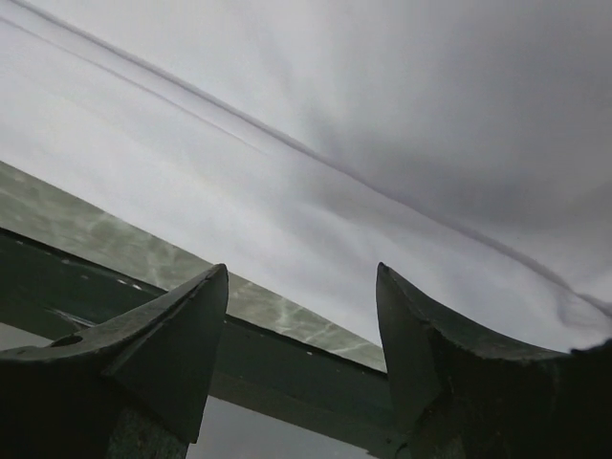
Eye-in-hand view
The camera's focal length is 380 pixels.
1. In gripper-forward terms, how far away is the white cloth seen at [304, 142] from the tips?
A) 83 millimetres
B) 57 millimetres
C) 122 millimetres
B
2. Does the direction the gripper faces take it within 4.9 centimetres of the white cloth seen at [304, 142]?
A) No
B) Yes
B
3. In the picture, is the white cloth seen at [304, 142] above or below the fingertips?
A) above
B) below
A
